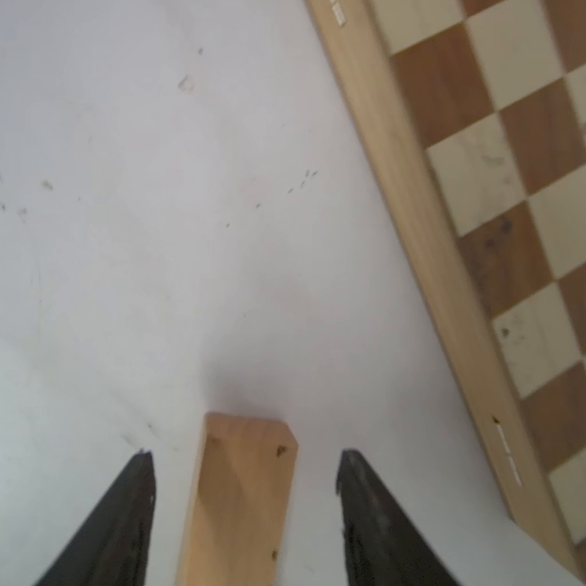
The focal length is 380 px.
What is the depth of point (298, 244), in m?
0.133
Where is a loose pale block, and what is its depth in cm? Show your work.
Position in the image: (243, 512)
Edge pixels: (192, 512), (285, 528)
Span in the image = √((285 - 192)² + (528 - 512)²) = 94 px
True span ≈ 2.7 cm
Depth = focal length × true span / span in the image = 380 × 2.7 / 94 = 10.9 cm
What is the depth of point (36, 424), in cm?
11.8
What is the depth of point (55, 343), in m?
0.119
